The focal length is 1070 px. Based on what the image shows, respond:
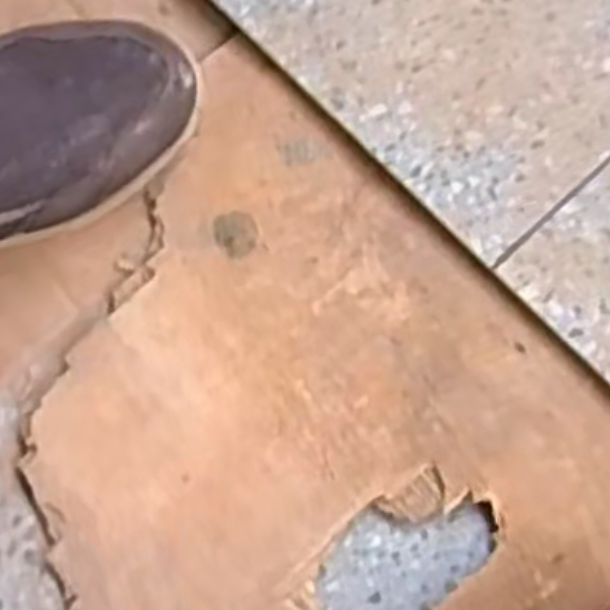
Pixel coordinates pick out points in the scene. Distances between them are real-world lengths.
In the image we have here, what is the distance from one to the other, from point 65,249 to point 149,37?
114 mm

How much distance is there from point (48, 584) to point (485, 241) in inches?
9.98

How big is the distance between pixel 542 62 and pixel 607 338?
0.14 meters

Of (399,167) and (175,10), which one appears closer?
(399,167)

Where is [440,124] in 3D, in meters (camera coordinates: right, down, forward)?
(0.067, -0.089, 0.519)

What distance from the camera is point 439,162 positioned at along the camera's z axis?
0.51 meters

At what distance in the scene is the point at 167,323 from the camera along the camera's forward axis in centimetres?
52.8

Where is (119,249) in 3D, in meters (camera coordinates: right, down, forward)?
(-0.091, -0.029, 0.549)

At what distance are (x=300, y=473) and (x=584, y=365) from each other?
13.9 cm

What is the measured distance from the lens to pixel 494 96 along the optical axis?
517 millimetres

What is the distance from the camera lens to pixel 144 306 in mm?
532

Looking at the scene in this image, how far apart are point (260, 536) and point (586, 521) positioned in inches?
5.76

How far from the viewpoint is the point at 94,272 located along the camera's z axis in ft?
1.80

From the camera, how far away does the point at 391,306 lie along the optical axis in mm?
512

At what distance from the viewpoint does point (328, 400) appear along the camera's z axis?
50.8cm

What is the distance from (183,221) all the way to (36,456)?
0.423 feet

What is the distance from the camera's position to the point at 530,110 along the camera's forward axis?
51.2cm

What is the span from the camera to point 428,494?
492 mm

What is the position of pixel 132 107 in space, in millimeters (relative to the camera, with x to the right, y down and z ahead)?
(-82, -96, 522)
